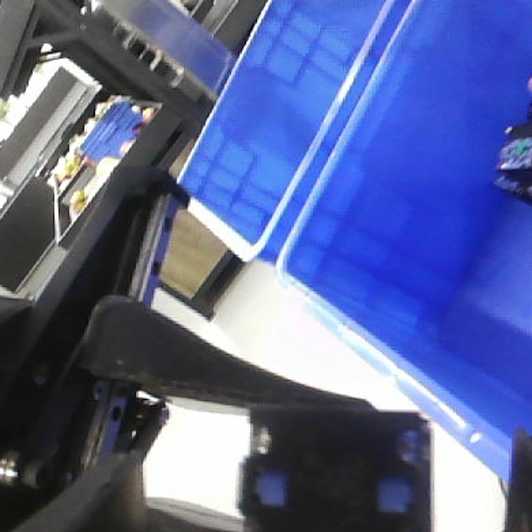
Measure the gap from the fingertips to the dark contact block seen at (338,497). It measures 0.1 in.
